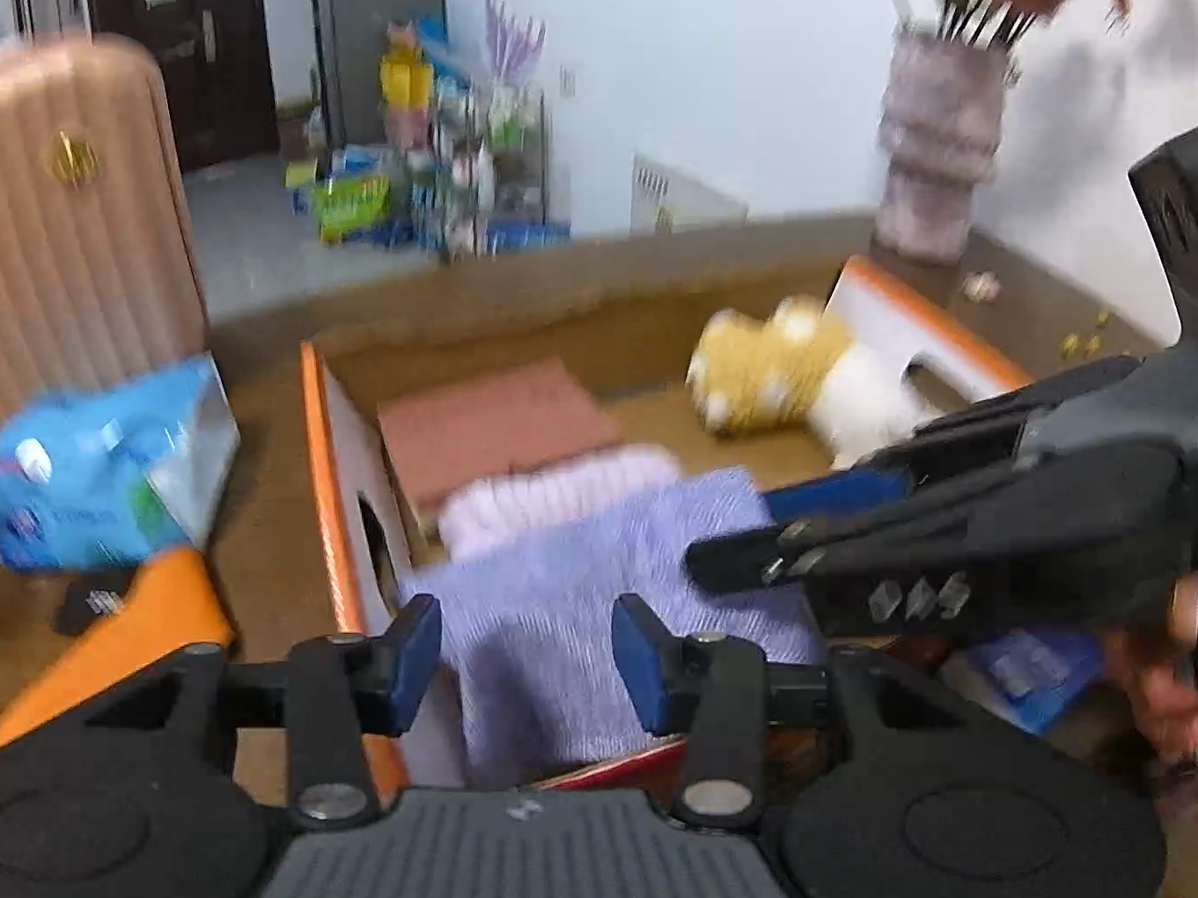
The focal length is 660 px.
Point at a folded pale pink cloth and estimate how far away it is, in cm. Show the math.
Position in the image: (558, 495)
Edges: (439, 533), (664, 448)
Apparent size = sqrt((664 - 439)**2 + (533 - 448)**2) = 241 px
True size ~ 10.0 cm
Distance = focal length * true size / apparent size = 660 * 10.0 / 241 = 27.4 cm
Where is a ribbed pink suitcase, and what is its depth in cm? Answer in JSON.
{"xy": [3, 257], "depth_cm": 26.7}
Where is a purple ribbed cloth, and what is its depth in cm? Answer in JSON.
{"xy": [602, 565], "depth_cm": 22.4}
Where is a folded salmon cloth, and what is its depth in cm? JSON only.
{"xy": [496, 424], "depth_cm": 31.0}
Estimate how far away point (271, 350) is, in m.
0.438
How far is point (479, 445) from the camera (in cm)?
29.9
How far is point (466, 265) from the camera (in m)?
0.535
